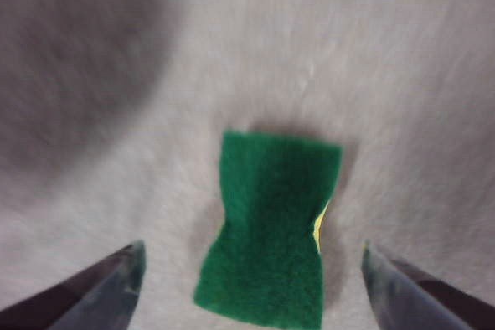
### Is the gripper pointing at the sponge tightly enough, meaning within 4 cm?
Yep.

### Please tell me the depth of the sponge as seen from the camera. In cm, please. Number only.
19.8

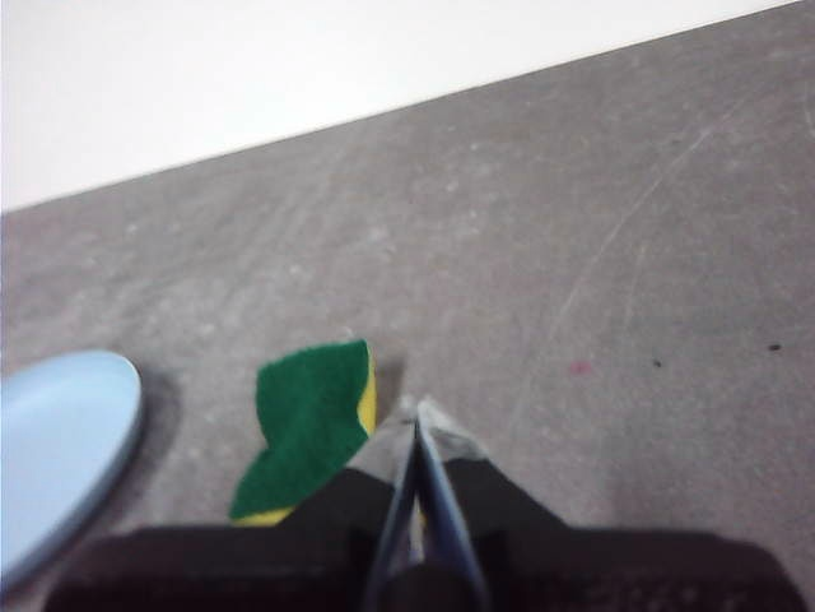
### Please tell me the depth of the plate near (57, 446) as seen from the camera. In cm, please. Number only.
37.7

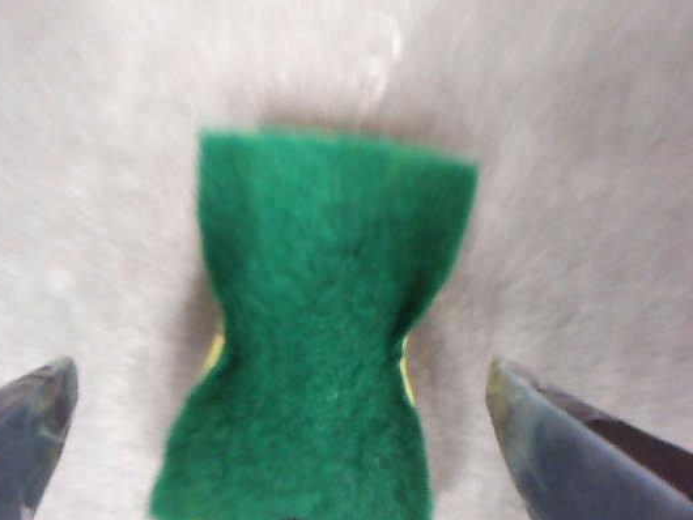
### Please tell me the depth of the sponge near (313, 405) as seen from the camera. In cm, please. Number only.
13.4

